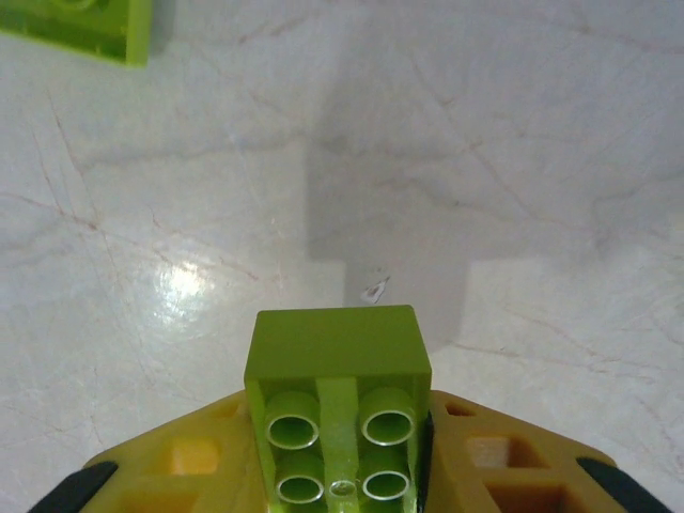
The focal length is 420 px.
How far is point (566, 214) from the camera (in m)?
0.127
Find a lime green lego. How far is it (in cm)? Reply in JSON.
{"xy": [108, 29], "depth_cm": 9.8}
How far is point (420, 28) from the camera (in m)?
0.107
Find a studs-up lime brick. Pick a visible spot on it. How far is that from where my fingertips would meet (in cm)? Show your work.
Where the fingertips would meet: pixel (343, 416), depth ≈ 9.3 cm
Studs-up lime brick: pixel (338, 378), depth ≈ 7.1 cm
Ahead = object depth − fingertip depth = 7.1 − 9.3 = -2.2 cm
Right of the fingertips ≈ -0.1 cm
Down from the fingertips ≈ -1.5 cm
Straight-line distance = √(ahead² + right² + down²) = √((-2.2)² + (-0.1)² + (-1.5)²) = 2.7 cm
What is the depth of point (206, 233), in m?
0.127
